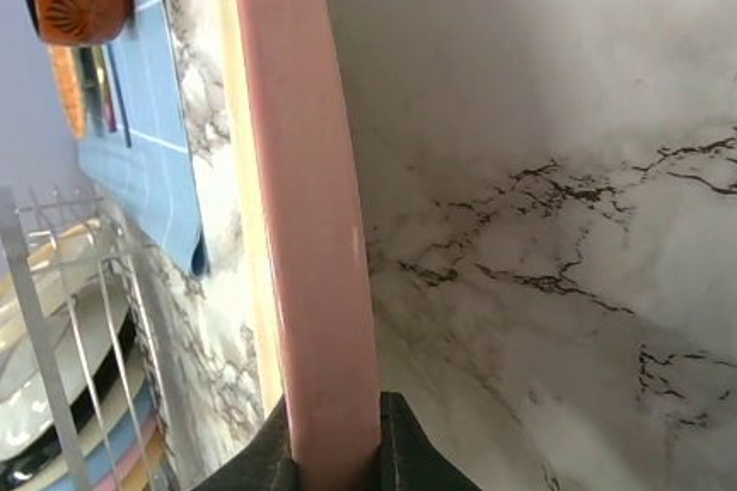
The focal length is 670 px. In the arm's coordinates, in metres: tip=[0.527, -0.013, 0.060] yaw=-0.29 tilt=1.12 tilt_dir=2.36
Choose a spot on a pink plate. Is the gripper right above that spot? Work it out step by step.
Pink plate: pixel (284, 94)
Going straight down, the gripper lands at: (502, 359)
Offset right in the picture ≈ 0.019 m, after correcting for the viewing angle (in raw pixels, the point is left of the landing spot)
Offset up in the picture ≈ 0.069 m
Picture right, in the arm's axes = (cos(yaw), sin(yaw)) = (cos(-0.29), sin(-0.29)) = (0.958, -0.286)
Picture up, in the arm's axes = (-sin(yaw), cos(yaw)) = (0.286, 0.958)
Move = offset right × picture right + offset up × picture up = 0.019 × (0.958, -0.286) + 0.069 × (0.286, 0.958) = (0.038, 0.061) m
New position = tip + move = (0.527, -0.013) + (0.038, 0.061) = (0.565, 0.048) m
Length of the move = √(0.038² + 0.061²) = 0.072 m
Lined up (within 0.02 m)? 0.072 ≥ 0.02, so no
